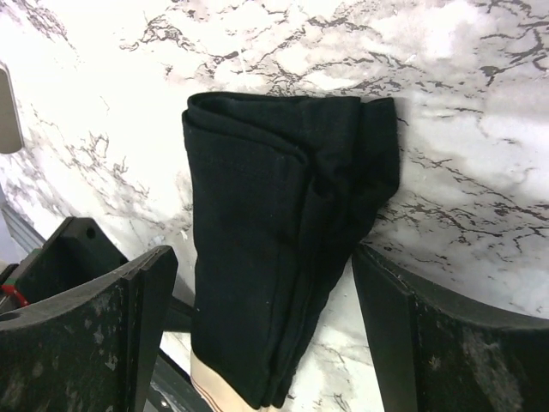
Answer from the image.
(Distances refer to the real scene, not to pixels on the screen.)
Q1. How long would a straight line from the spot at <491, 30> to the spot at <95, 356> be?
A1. The distance is about 13.9 cm.

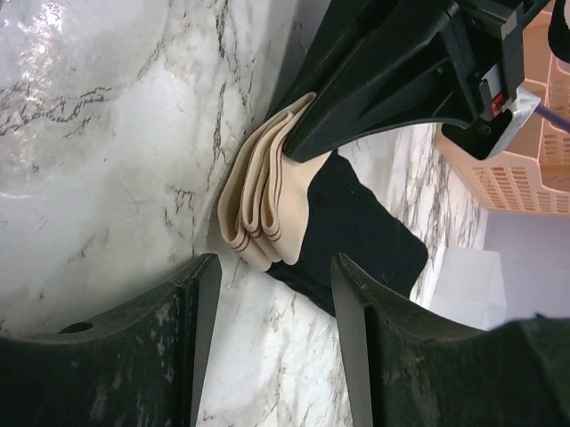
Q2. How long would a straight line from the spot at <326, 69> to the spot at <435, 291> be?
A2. The distance is about 35.0 cm.

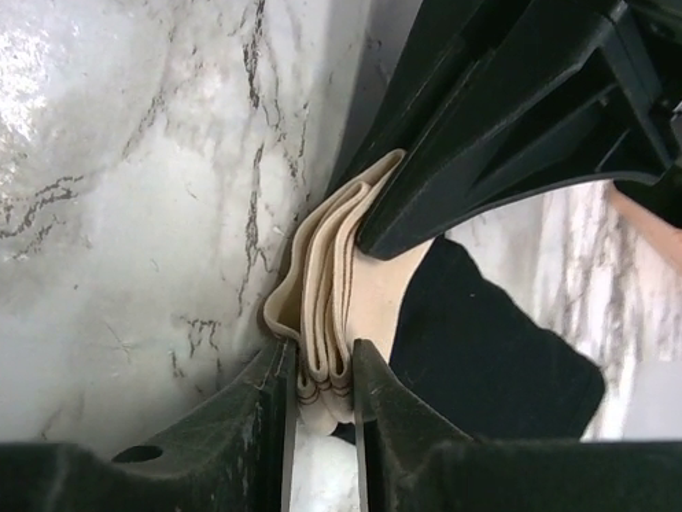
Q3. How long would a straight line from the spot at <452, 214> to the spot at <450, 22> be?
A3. The distance is about 5.3 cm.

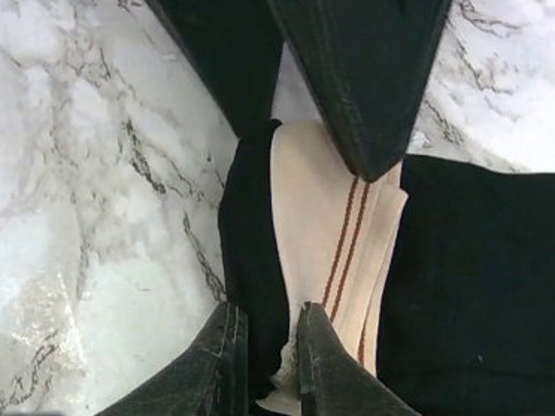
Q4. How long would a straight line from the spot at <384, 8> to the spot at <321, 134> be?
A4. The distance is about 4.3 cm.

